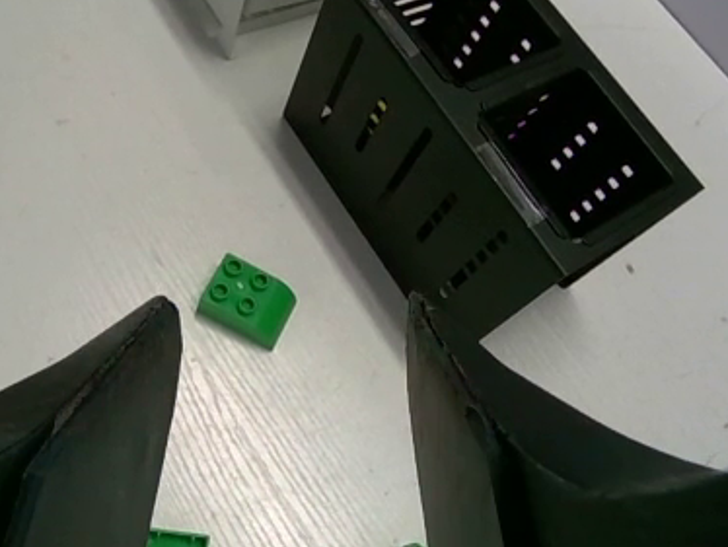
**Question:** depth of the surface at column 16, row 164
Round it. Use a full sentence.
**Answer:** The estimated depth of the surface at column 16, row 164 from the camera is 42 centimetres.

**Question:** Is it more than 20 centimetres from the camera to the surface at column 199, row 63? Return a boolean.
**Answer:** true

**Question:** Distance, the surface at column 16, row 164 to the surface at column 139, row 372? Round it. Use a full sentence.
**Answer:** The actual distance between the surface at column 16, row 164 and the surface at column 139, row 372 is close to 35 centimetres.

**Question:** Please tell me the depth of the surface at column 55, row 215 as seen from the camera. Round it. Use a full sentence.
**Answer:** The surface at column 55, row 215 is at a depth of 41 centimetres.

**Question:** How much farther away does the surface at column 614, row 302 sit than the surface at column 374, row 61? Round it. Use a full sentence.
**Answer:** Taking the surface at column 374, row 61 as the reference, the surface at column 614, row 302 is farther away by 13 centimetres.

**Question:** In this picture, how far from the camera is the surface at column 600, row 483? Round it. Use a full sentence.
**Answer:** Looking through the camera, the surface at column 600, row 483 is about 7 centimetres away.

